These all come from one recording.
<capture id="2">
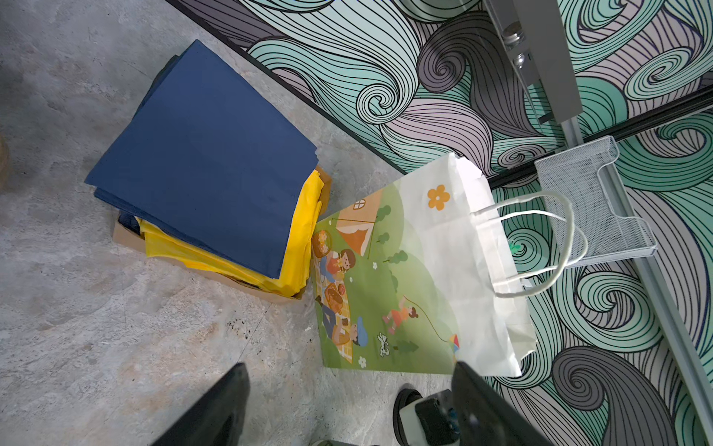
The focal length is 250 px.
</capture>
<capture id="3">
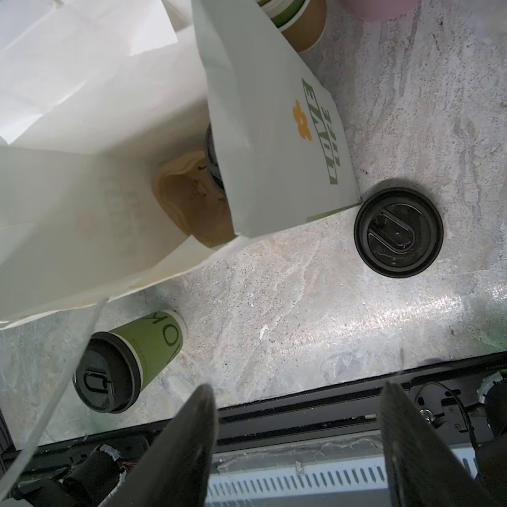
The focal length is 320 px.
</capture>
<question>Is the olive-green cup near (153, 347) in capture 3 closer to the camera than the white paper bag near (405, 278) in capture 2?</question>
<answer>no</answer>
